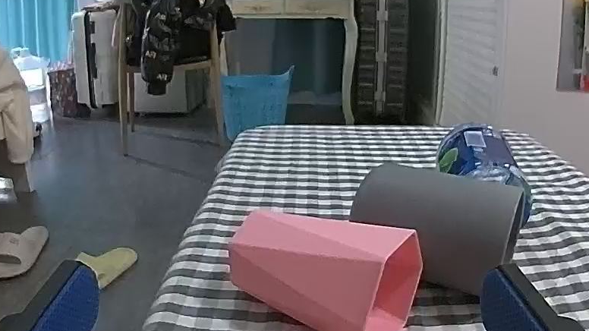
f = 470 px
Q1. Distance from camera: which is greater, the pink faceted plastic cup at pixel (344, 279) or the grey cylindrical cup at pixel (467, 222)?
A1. grey cylindrical cup

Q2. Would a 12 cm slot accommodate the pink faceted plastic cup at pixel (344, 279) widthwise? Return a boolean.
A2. True

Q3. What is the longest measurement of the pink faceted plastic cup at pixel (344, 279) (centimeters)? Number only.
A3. 10.6

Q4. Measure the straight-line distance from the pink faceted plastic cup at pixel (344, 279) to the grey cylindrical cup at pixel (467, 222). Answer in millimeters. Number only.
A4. 84

